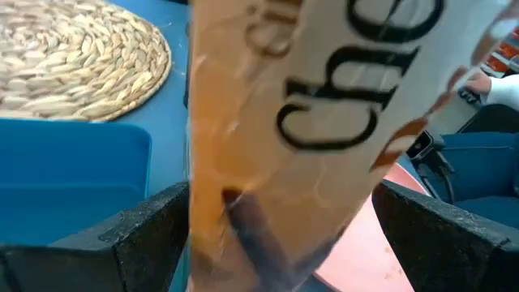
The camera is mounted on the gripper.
> Would the part of the blue tray seen at (75, 165) survive a crop that discards the right half of the image?
Options: yes | no
yes
> Suppose two grippers wait at opposite side edges of the image. Which one, left or right, has the shorter reach to the pink plate seen at (361, 268)?
Options: left | right
right
> To look directly at the pink plate seen at (361, 268), should a person facing the camera head-on turn right or left?
Options: left | right
left
